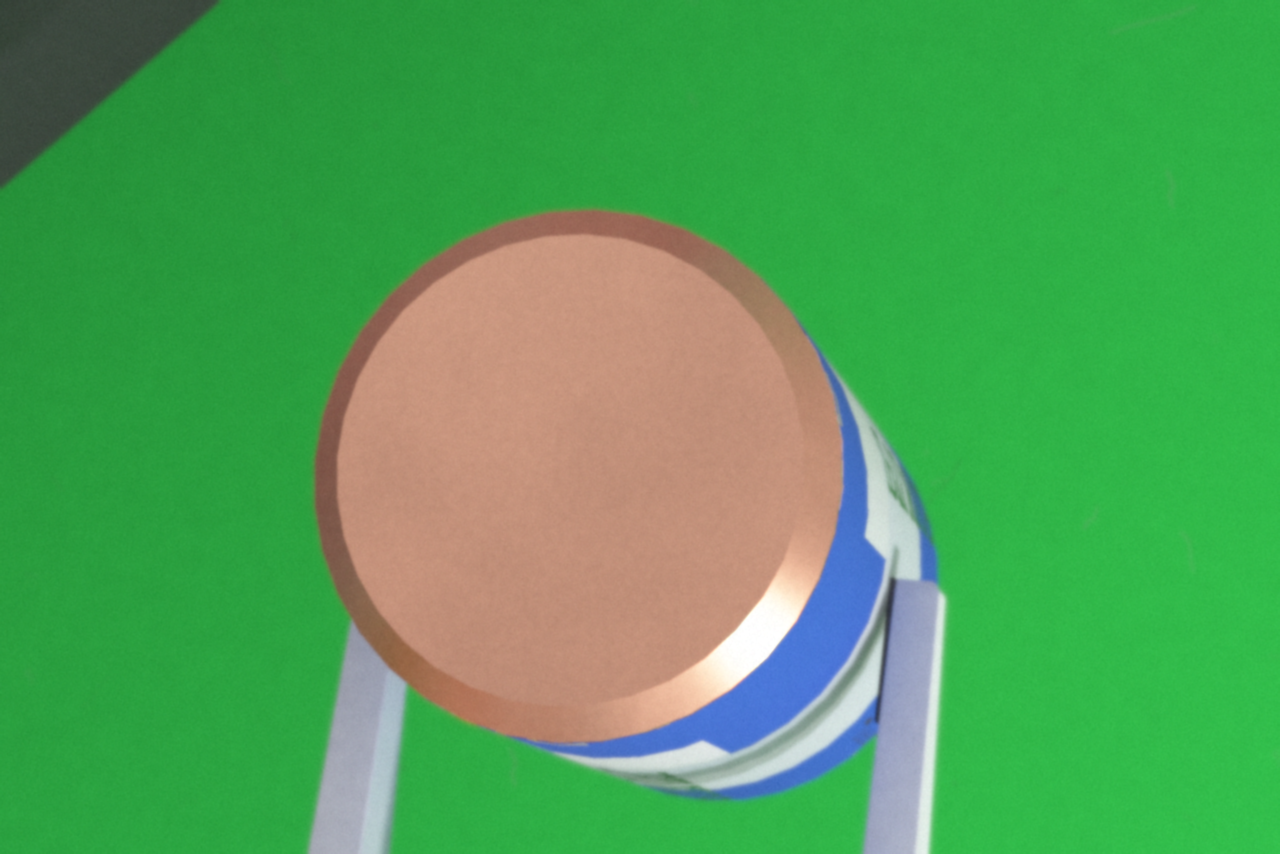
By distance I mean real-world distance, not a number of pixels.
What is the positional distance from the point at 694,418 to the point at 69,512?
0.320 metres

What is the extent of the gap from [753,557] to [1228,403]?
321 mm

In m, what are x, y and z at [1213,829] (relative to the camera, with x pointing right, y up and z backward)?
(0.115, -0.081, -0.730)

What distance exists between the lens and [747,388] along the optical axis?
43.9 cm

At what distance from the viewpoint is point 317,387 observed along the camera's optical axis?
0.737m

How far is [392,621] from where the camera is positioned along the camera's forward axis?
17.41 inches

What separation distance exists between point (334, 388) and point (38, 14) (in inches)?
8.96

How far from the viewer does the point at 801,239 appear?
0.740 metres

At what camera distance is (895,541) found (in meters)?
0.494

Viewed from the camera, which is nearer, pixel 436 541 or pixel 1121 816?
pixel 436 541

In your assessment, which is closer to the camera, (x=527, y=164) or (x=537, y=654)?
(x=537, y=654)

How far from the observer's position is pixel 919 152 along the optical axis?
0.742m

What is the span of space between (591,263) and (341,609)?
299 millimetres

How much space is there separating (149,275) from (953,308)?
164 mm

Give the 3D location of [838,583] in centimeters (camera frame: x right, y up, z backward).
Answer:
(2.5, -1.9, -45.2)

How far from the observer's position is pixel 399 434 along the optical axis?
44.6 cm

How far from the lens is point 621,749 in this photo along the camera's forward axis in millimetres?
452

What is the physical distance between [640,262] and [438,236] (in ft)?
0.983

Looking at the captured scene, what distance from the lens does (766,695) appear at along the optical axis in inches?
18.00

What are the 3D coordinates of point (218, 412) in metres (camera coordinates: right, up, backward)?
(-0.085, 0.003, -0.737)
